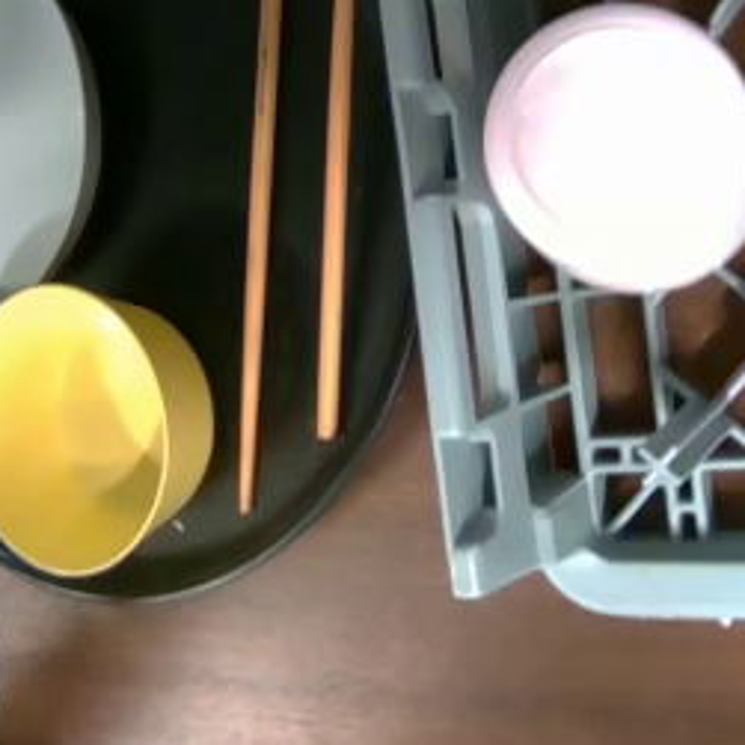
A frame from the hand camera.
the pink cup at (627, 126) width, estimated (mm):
65
